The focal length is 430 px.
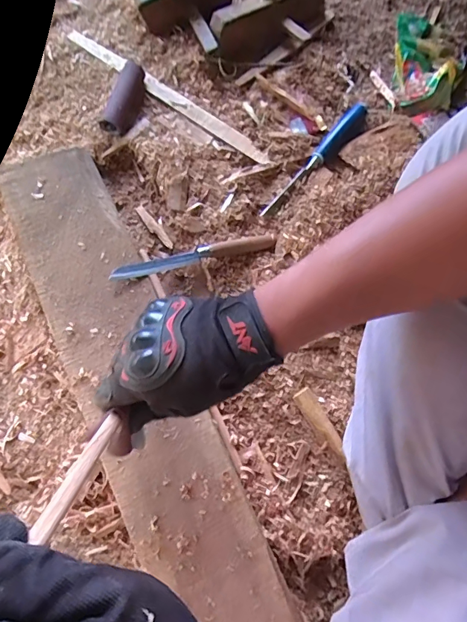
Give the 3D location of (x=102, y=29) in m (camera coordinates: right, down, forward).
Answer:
(-0.197, -0.423, 0.644)

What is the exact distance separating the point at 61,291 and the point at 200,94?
35.3 centimetres

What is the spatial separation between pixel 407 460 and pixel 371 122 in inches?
18.67

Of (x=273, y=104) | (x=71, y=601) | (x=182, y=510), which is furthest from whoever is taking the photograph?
(x=273, y=104)

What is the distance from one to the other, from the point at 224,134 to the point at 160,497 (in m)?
0.47

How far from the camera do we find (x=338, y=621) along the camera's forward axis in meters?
0.37

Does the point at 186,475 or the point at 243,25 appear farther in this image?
the point at 243,25

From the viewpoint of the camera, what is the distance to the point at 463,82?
638 millimetres

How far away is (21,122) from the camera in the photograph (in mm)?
594

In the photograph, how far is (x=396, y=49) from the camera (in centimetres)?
66.1

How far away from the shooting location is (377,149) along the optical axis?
600 mm

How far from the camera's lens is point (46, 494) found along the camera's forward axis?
1.623ft

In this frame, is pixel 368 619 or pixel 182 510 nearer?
pixel 368 619

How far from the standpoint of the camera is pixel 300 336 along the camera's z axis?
0.33m

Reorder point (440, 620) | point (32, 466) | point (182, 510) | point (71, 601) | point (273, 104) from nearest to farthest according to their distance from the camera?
point (71, 601) < point (440, 620) < point (182, 510) < point (32, 466) < point (273, 104)

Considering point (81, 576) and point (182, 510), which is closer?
point (81, 576)

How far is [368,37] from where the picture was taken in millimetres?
682

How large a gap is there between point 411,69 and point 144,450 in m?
0.65

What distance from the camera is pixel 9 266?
0.54m

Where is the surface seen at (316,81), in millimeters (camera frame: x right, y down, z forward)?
(123, -341, 635)

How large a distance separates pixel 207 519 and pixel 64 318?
0.859 ft

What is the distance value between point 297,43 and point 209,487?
624 millimetres

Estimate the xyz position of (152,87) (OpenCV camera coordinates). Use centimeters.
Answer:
(-11.7, -32.4, 62.0)
